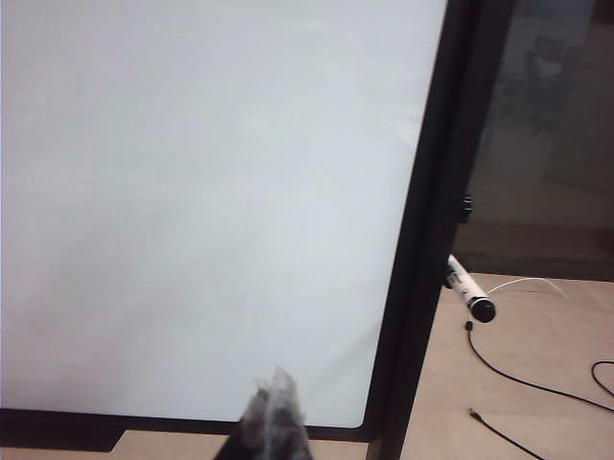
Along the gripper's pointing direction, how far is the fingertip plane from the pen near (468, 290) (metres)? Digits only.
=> 0.169
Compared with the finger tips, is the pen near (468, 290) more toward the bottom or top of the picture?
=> Top.
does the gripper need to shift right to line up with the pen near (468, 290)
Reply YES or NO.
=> YES.
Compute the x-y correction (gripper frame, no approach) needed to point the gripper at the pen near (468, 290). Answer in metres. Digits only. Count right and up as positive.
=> 0.110, -0.107
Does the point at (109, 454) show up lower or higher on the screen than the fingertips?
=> Lower.
